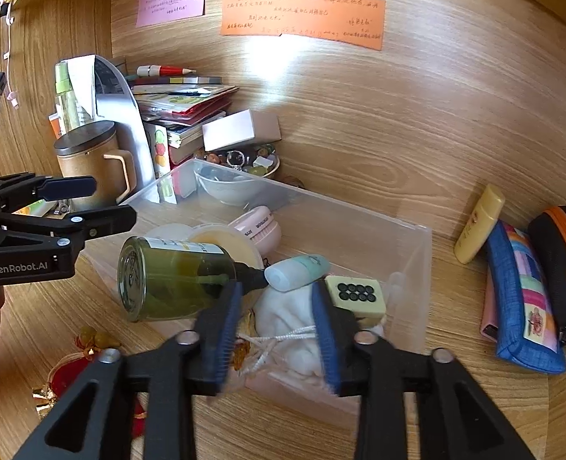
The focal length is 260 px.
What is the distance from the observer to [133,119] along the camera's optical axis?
25.2 cm

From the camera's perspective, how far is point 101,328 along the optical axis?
18.4 centimetres

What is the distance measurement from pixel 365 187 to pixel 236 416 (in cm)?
29.7

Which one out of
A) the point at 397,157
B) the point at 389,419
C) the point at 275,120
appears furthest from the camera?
the point at 275,120

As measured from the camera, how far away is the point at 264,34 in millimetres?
258

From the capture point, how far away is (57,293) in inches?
7.80

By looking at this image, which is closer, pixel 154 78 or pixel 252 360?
pixel 252 360

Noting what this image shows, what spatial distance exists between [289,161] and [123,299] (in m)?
0.290

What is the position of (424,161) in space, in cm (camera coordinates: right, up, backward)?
(17.3, 8.2, -28.0)

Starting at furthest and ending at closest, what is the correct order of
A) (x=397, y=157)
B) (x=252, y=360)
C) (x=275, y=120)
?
1. (x=275, y=120)
2. (x=397, y=157)
3. (x=252, y=360)

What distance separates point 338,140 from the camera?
12.26 inches

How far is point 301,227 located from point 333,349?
191 millimetres

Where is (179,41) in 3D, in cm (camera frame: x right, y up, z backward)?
(-15.3, 28.3, -29.6)

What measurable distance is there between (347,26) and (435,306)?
0.316 metres

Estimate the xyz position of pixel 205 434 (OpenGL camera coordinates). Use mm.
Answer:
(-52, -143, -136)

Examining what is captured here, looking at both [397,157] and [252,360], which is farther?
[397,157]

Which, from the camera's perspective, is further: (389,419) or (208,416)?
(208,416)

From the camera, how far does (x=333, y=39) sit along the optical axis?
0.236 metres

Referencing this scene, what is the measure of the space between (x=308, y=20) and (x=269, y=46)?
0.062 metres

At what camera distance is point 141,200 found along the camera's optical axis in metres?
0.228

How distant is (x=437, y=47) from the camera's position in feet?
0.638

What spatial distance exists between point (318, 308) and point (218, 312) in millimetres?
39

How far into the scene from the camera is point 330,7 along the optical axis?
0.694 ft
